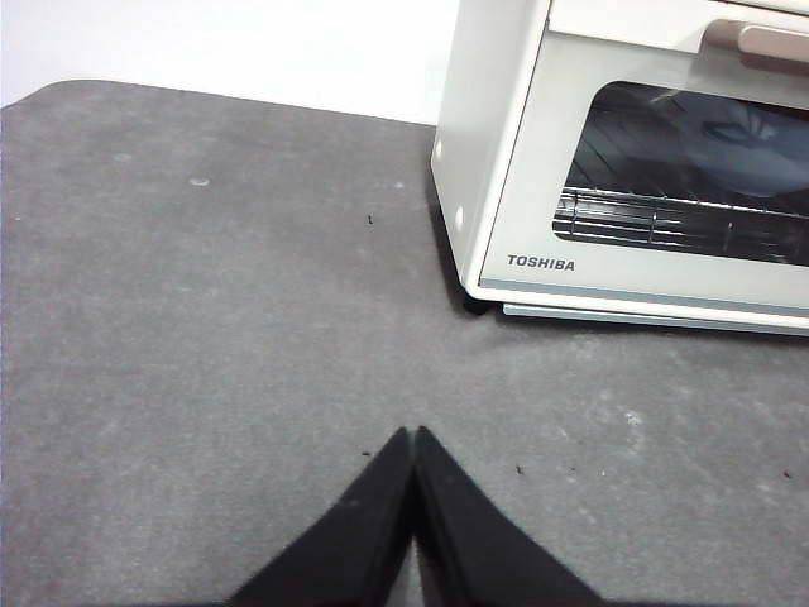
Q: Determine the lateral and vertical displacement of the end effector required to align it with the handle at <774, 49> in the gripper's own frame.
A: Right 155 mm / up 87 mm
Q: Let me know the depth of the handle at <774, 49>.
A: 248 mm
